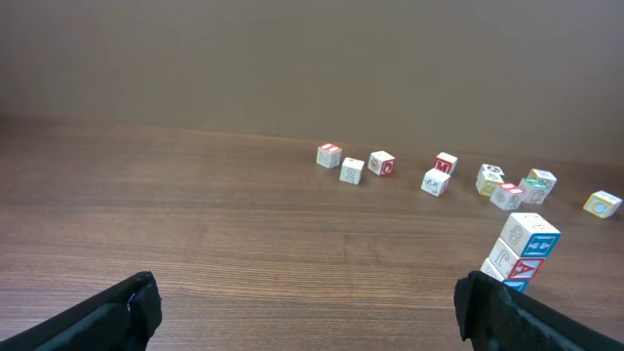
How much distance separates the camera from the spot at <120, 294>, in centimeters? It's roughly 7.7 cm from the lens.
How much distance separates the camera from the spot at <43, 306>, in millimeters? Roughly 268 mm from the viewpoint.
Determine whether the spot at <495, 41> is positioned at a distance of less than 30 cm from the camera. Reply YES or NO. NO
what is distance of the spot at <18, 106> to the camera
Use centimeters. 58.3 cm from the camera.
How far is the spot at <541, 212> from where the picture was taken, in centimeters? Roughly 48.7 cm from the viewpoint.
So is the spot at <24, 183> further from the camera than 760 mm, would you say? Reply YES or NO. NO
